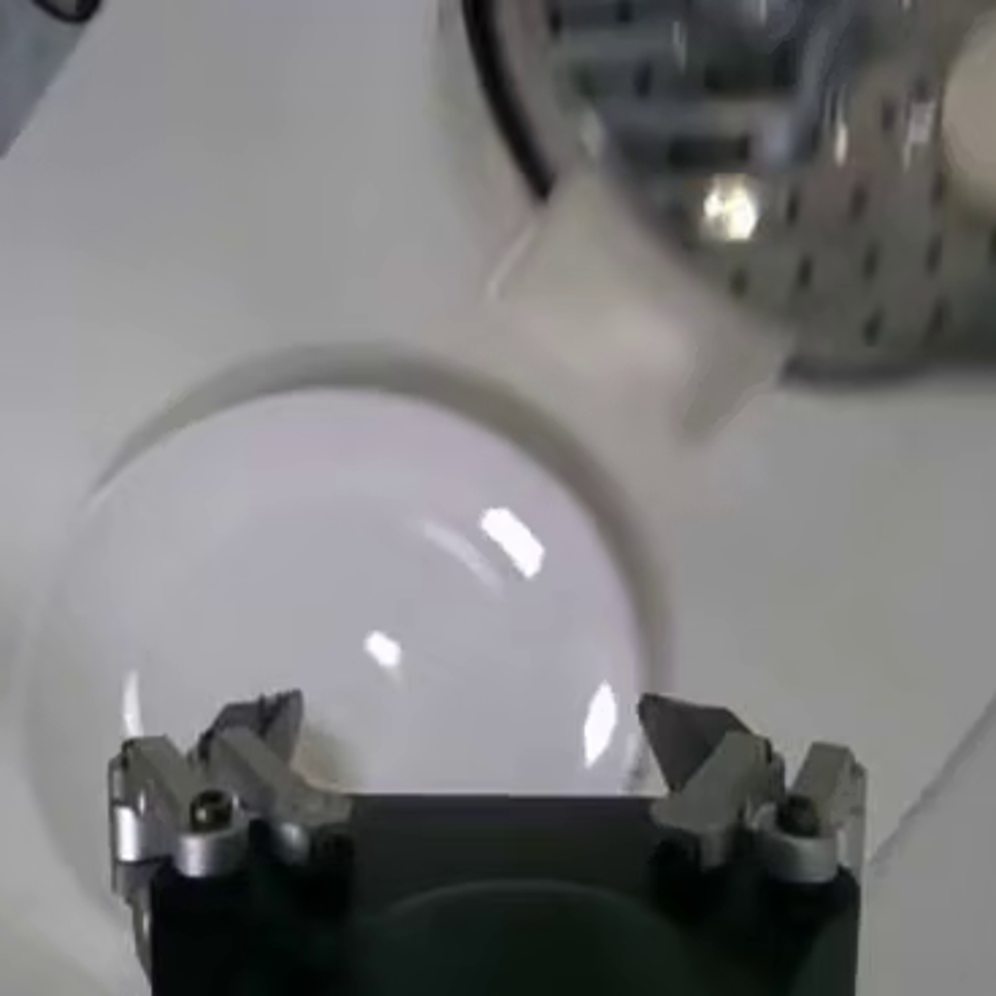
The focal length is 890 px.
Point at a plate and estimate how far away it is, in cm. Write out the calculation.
Location: (345, 623)
Opposite edges: (41, 652), (615, 572)
Apparent size = √((615 - 41)² + (652 - 572)²) = 580 px
Physical size ≈ 30.0 cm
Depth = focal length × physical size / apparent size = 890 × 30.0 / 580 = 46.0 cm
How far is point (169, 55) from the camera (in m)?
0.426
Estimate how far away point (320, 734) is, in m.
0.470
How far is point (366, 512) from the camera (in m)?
0.455
